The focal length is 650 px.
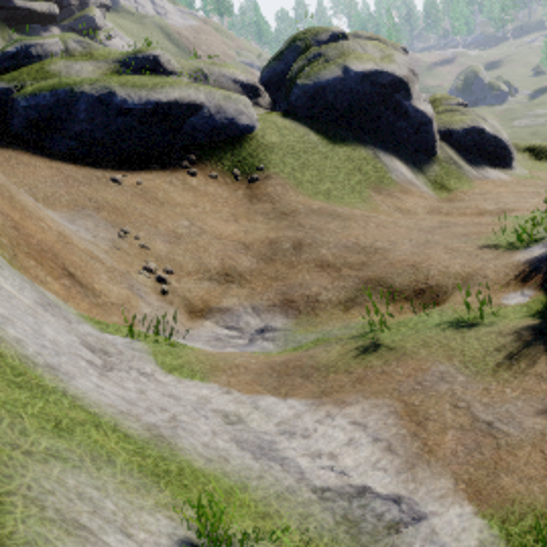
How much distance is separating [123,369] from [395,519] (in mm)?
3847

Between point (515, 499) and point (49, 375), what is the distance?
442 cm

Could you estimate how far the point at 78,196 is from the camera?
1639 cm

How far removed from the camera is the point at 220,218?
17.2 meters

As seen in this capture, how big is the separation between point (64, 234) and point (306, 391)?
606cm

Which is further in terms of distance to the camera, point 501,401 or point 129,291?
point 129,291

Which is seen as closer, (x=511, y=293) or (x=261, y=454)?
(x=261, y=454)

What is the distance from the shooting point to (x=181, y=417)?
795cm

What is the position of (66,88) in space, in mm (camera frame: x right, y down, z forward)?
(-5519, -5147, 18263)

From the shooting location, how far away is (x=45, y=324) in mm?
8220

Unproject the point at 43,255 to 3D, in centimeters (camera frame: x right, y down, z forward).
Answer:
(-368, -43, 1169)

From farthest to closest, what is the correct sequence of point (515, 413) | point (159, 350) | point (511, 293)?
point (511, 293)
point (159, 350)
point (515, 413)

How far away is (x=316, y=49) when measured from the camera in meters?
22.8

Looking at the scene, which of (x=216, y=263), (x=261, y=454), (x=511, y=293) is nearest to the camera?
(x=261, y=454)

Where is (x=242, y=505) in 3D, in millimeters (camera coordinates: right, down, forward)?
(-208, 2062, 6650)

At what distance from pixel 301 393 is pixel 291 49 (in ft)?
58.2

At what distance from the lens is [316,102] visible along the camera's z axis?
22.0 metres

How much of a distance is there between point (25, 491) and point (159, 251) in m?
10.3

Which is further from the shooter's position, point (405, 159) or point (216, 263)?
point (405, 159)

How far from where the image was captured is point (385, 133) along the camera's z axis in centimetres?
2338

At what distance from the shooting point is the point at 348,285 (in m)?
13.5

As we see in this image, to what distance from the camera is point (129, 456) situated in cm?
636

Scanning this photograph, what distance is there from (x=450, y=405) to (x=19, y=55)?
57.0 ft
